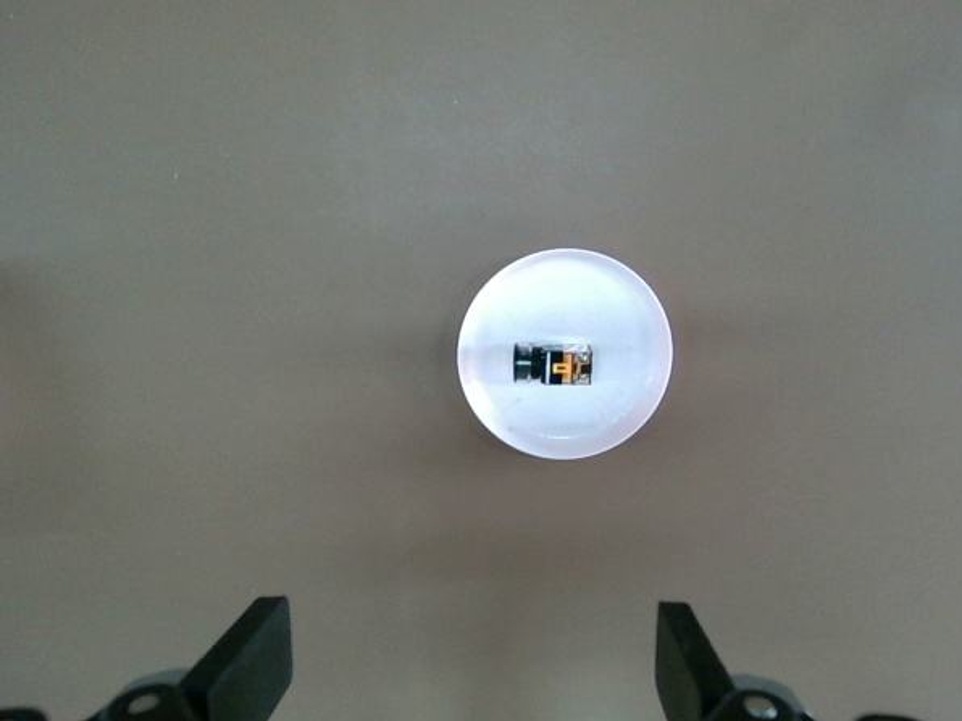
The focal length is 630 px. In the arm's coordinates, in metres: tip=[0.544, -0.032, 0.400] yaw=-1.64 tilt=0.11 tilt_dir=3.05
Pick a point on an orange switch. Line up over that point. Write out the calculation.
Orange switch: pixel (554, 366)
Where the gripper would land: (504, 355)
Gap right in the image ≈ 0.043 m
Gap up in the image ≈ -0.006 m
Image right, in the arm's axes = (cos(yaw), sin(yaw)) = (cos(-1.64), sin(-1.64)) = (-0.069, -0.998)
Image up, in the arm's axes = (-sin(yaw), cos(yaw)) = (0.998, -0.069)
Move = gap right · image right + gap up · image up = 0.043 · (-0.069, -0.998) + (-0.006) · (0.998, -0.069) = (-0.009, -0.042) m
New position = tip + move = (0.544, -0.032) + (-0.009, -0.042) = (0.535, -0.074) m
Distance to move = √((-0.009)² + (-0.042)²) = 0.043 m
Lined up before the move (within 0.02 m)? 0.043 ≥ 0.02, so no
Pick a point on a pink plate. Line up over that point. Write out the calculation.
Pink plate: pixel (622, 307)
Where the gripper would land: (504, 355)
Gap right in the image ≈ 0.103 m
Gap up in the image ≈ 0.041 m
Image right, in the arm's axes = (cos(yaw), sin(yaw)) = (cos(-1.64), sin(-1.64)) = (-0.069, -0.998)
Image up, in the arm's axes = (-sin(yaw), cos(yaw)) = (0.998, -0.069)
Move = gap right · image right + gap up · image up = 0.103 · (-0.069, -0.998) + 0.041 · (0.998, -0.069) = (0.034, -0.106) m
New position = tip + move = (0.544, -0.032) + (0.034, -0.106) = (0.578, -0.138) m
Distance to move = √(0.034² + (-0.106)²) = 0.111 m
Lined up before the move (within 0.02 m)? 0.111 ≥ 0.02, so no
